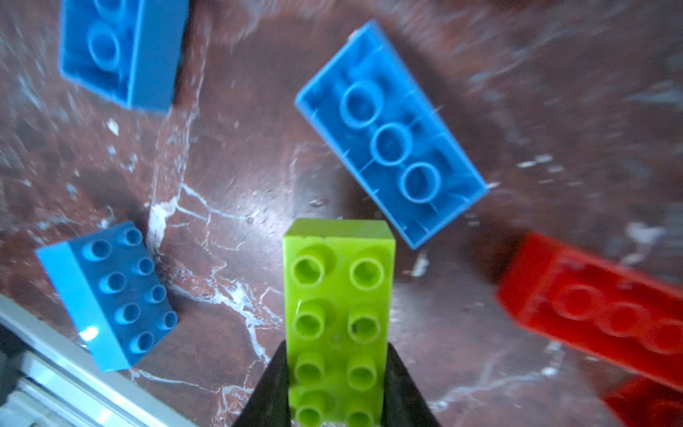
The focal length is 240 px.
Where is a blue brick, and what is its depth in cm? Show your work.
Location: (364, 103)
Edges: (331, 59), (455, 217)
Size in the image = √((455 − 331)² + (217 − 59)²) = 201 px
Real size ≈ 6.5 cm
Depth = focal length × real size ÷ size in the image = 240 × 6.5 ÷ 201 = 7.8 cm
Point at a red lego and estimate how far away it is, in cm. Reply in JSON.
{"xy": [572, 297], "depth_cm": 9.0}
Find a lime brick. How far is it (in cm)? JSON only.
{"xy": [340, 254], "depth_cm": 6.8}
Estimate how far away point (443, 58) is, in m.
0.094
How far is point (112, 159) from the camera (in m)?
0.127
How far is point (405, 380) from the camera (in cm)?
7.0
